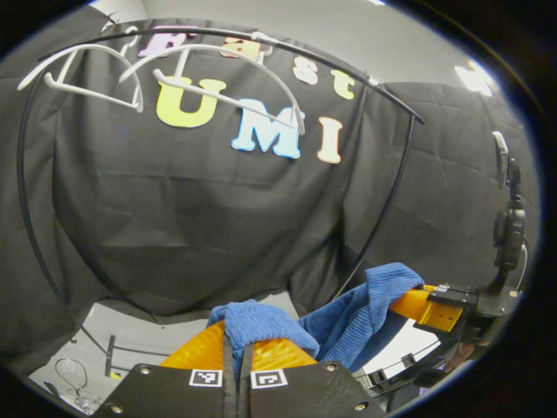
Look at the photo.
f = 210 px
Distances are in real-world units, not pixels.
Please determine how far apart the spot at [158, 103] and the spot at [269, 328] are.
approximately 1018 millimeters
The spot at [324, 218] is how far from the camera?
approximately 1290 millimeters
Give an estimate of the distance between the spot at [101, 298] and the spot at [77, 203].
approximately 757 millimeters
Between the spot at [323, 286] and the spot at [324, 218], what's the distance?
approximately 625 millimeters
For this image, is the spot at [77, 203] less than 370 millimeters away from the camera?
no
